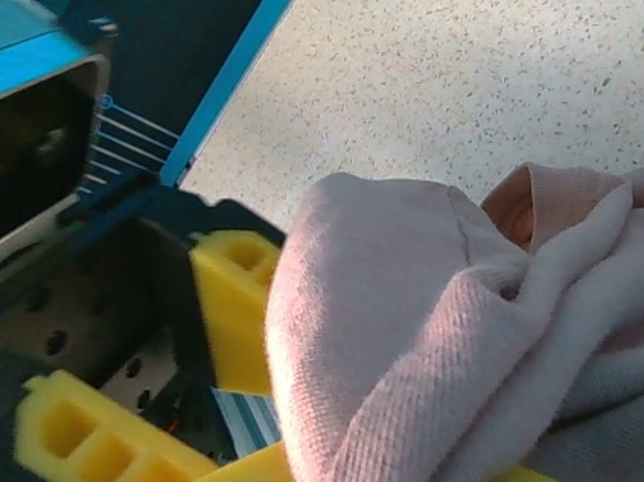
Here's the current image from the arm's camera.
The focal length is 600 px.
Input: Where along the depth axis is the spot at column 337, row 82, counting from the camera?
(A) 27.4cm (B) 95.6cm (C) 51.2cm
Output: C
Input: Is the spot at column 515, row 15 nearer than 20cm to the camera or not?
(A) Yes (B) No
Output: B
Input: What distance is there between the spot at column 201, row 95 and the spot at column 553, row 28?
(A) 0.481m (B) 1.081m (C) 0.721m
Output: A
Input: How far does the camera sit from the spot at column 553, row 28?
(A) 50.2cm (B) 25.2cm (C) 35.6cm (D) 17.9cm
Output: C
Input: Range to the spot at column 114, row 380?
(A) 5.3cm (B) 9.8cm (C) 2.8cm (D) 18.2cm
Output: D
